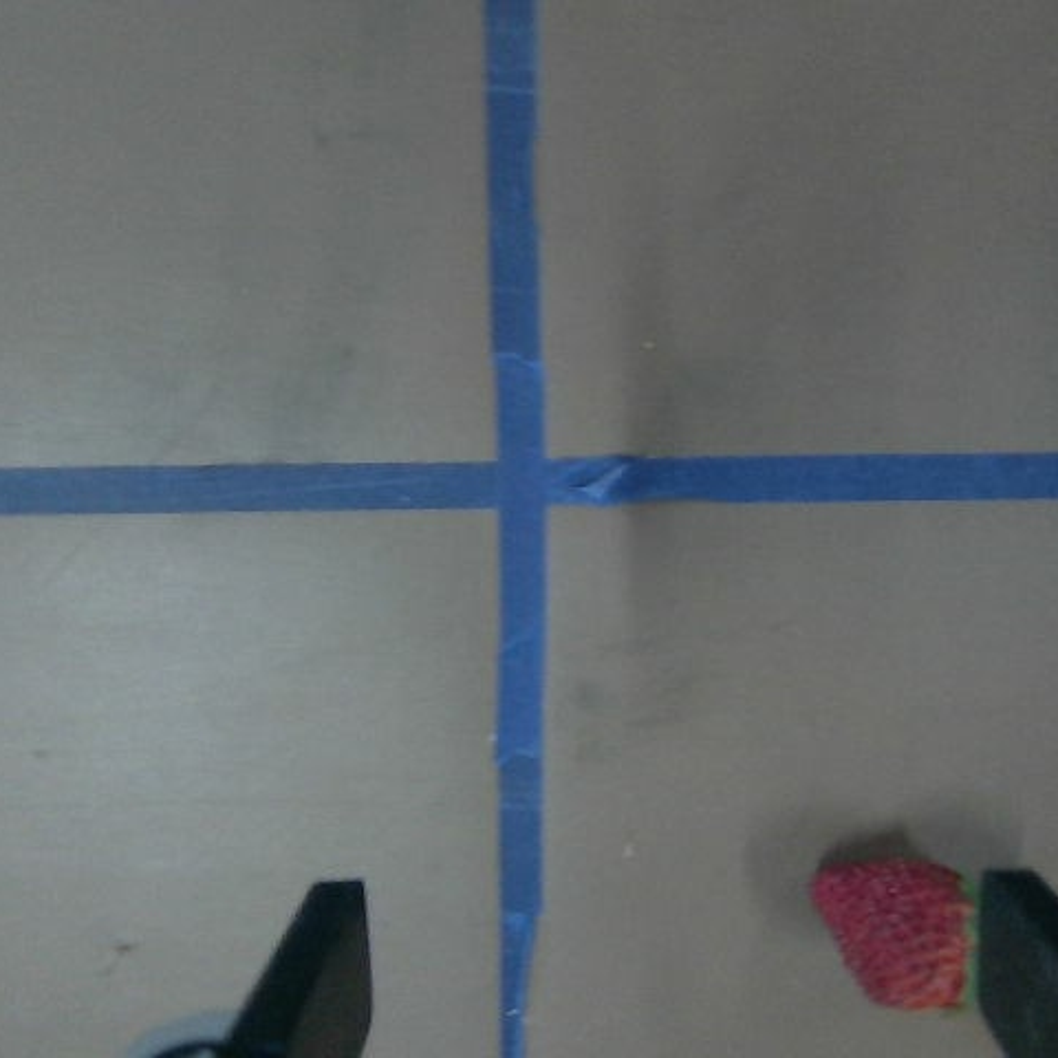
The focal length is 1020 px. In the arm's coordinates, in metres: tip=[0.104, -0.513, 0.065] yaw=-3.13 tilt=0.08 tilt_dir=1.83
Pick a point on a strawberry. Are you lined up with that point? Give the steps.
Strawberry: pixel (898, 915)
Where the gripper would land: (640, 736)
Offset right in the image ≈ 0.052 m
Offset up in the image ≈ -0.033 m
Image right, in the arm's axes = (cos(yaw), sin(yaw)) = (cos(-3.13), sin(-3.13)) = (-1.000, -0.012)
Image up, in the arm's axes = (-sin(yaw), cos(yaw)) = (0.012, -1.000)
Move = offset right × image right + offset up × image up = 0.052 × (-1.000, -0.012) + (-0.033) × (0.012, -1.000) = (-0.052, 0.032) m
Target = tip + move = (0.104, -0.513) + (-0.052, 0.032) = (0.052, -0.481) m
Length of the move = √((-0.052)² + 0.032²) = 0.061 m
Lined up (within 0.02 m)? 0.061 ≥ 0.02, so no
